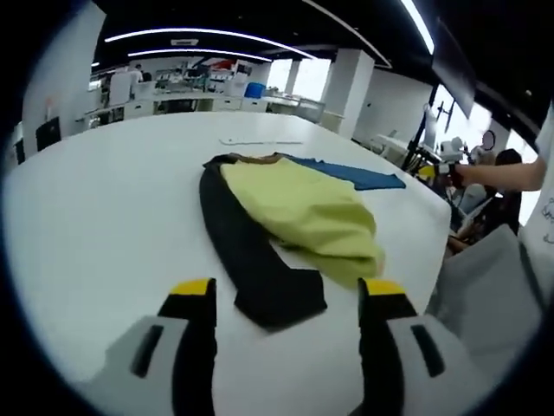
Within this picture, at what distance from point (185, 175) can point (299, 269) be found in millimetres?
270

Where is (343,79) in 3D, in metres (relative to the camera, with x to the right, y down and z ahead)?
(1.483, -3.171, 3.650)

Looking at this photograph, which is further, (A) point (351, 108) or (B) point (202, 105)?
(A) point (351, 108)

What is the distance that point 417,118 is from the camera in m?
3.510

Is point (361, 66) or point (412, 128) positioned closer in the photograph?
point (361, 66)

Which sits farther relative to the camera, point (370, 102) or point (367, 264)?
point (370, 102)

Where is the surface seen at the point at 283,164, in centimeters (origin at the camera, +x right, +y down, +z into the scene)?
(-0.2, -9.6, 41.8)

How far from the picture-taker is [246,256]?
0.627ft

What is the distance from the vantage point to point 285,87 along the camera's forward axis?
5.702 m

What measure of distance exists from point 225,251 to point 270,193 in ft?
0.380

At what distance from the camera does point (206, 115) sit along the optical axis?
2.596 ft

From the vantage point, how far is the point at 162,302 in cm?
13.1

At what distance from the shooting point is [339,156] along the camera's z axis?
615 mm

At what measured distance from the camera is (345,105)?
3834mm

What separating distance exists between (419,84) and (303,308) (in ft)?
18.964

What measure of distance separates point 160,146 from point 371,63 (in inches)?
210.15

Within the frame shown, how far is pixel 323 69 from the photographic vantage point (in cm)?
453.9

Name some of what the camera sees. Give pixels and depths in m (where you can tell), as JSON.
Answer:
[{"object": "smooth white table", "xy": [104, 208]}, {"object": "garment", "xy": [303, 212], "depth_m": 0.228}]
